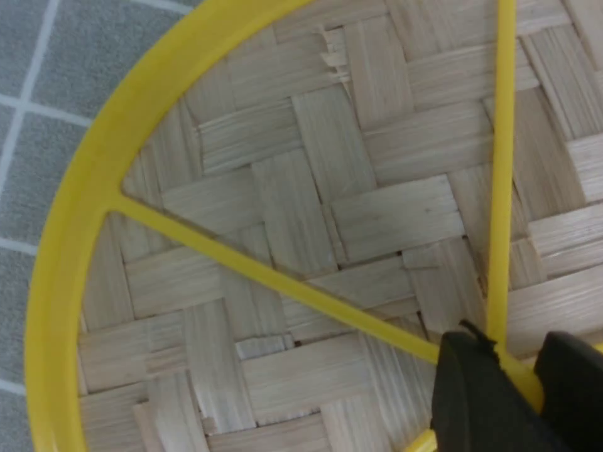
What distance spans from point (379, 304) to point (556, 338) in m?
0.049

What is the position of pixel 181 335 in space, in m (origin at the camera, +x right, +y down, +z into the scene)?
(-0.033, 0.030, 0.153)

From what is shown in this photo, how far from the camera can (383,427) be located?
14.7cm

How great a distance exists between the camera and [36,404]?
14.7cm

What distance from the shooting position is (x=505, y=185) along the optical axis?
0.156 metres

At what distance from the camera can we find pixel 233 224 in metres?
0.157

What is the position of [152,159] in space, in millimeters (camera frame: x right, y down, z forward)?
(-42, -19, 161)

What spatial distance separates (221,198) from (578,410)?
101 mm

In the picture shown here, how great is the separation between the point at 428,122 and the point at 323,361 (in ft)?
0.238

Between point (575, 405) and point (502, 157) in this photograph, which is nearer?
point (575, 405)

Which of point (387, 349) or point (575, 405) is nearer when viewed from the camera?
point (575, 405)

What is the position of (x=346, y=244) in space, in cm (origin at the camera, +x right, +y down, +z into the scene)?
(1.2, 0.5, 15.5)

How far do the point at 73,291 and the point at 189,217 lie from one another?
0.037 meters

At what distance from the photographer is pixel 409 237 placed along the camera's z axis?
0.155m

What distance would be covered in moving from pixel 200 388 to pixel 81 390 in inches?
1.24

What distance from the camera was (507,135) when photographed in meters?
0.160

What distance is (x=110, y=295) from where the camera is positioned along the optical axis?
155mm

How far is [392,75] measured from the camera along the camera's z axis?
0.535 ft

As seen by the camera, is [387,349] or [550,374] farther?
[387,349]

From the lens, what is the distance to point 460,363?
0.101 meters

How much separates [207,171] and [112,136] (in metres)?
0.028
